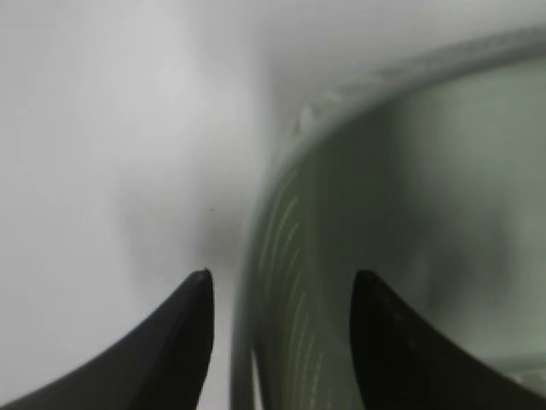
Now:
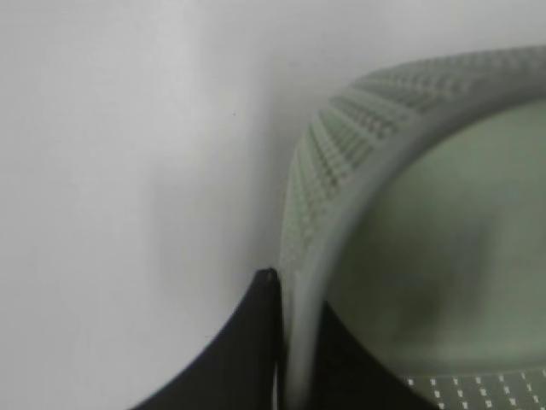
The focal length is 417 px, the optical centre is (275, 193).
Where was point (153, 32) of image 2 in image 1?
[84, 130]
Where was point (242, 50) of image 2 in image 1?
[198, 137]
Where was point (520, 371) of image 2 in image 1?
out of view
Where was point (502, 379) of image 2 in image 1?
out of view
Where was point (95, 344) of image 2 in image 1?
out of view
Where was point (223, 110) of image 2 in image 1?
[186, 209]
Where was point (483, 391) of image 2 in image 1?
out of view
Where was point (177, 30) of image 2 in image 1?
[112, 124]
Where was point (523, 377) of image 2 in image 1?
out of view
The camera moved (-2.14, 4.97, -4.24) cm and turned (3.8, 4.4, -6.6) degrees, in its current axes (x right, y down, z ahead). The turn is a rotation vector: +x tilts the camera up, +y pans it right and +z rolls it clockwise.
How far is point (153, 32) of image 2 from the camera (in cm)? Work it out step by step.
Same point in image 1: (84, 130)
Lens distortion: small
Corrected for the turn = (84, 130) rotated by (-3.8, -4.4, 6.6) degrees = (53, 132)
Shift in x = 53 - 153 = -100 px
Pixels from centre = 53 - 275 = -222 px
Depth = (focal length * move right - pixels from centre * move ahead) / shift = (417 * (-2.14) - (-222) * (-4.24)) / (-100) = (-892.38 - 941.28) / (-100) = -1833.66 / (-100) = 18.3 cm
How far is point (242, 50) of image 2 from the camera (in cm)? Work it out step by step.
Same point in image 1: (198, 137)
Lens distortion: small
Corrected for the turn = (198, 137) rotated by (-3.8, -4.4, 6.6) degrees = (171, 154)
Shift in y = 154 - 50 = 104 px
Pixels from centre = 154 - 193 = -39 px
Depth = (focal length * move down - pixels from centre * move ahead) / shift = (417 * 4.97 - (-39) * (-4.24)) / 104 = (2072.49 - 165.36) / 104 = 1907.13 / 104 = 18.3 cm
